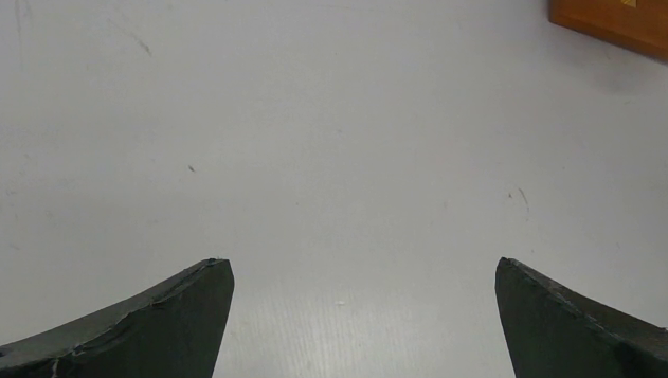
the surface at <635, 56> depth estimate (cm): 58
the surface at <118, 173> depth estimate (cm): 37
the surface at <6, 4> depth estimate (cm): 39
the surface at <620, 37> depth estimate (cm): 57
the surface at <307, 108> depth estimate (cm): 43
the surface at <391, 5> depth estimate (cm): 50
